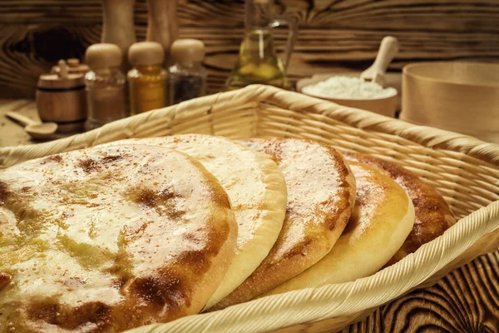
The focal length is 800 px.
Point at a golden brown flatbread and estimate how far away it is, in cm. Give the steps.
Position in the image: (243, 192)
Opposite edges: (208, 136), (266, 255)
Size in pixels = √((266 − 208)² + (255 − 136)²) = 132 px
Real size ≈ 12.7 cm
Depth = focal length × real size ÷ size in pixels = 800 × 12.7 ÷ 132 = 77.0 cm
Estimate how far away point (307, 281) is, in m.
0.727
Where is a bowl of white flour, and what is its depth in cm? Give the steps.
Position in the image: (352, 93)
Opposite edges: (299, 82), (396, 101)
Size in pixels = √((396 − 299)² + (101 − 82)²) = 99 px
Real size ≈ 13.3 cm
Depth = focal length × real size ÷ size in pixels = 800 × 13.3 ÷ 99 = 107.5 cm
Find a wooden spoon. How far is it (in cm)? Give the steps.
Position in the image: (34, 126)
Opposite edges: (5, 114), (53, 133)
Size in pixels = √((53 − 5)² + (133 − 114)²) = 52 px
Real size ≈ 7.3 cm
Depth = focal length × real size ÷ size in pixels = 800 × 7.3 ÷ 52 = 112.3 cm
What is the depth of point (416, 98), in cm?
102.7
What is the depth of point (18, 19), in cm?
131.5
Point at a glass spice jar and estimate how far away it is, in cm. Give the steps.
Position in the image: (104, 85)
Opposite edges: (103, 124), (105, 43)
Size in pixels = √((105 − 103)² + (124 − 43)²) = 81 px
Real size ≈ 11.3 cm
Depth = focal length × real size ÷ size in pixels = 800 × 11.3 ÷ 81 = 111.6 cm
